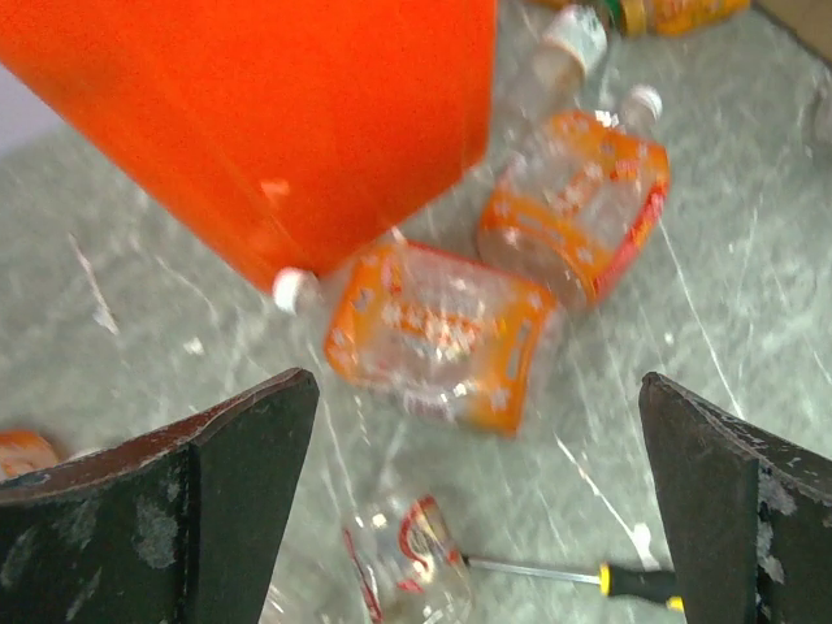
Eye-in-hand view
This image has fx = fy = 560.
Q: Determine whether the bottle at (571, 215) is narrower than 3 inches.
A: no
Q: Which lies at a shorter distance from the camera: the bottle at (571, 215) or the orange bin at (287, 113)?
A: the orange bin
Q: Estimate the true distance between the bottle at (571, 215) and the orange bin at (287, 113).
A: ~7.9 inches
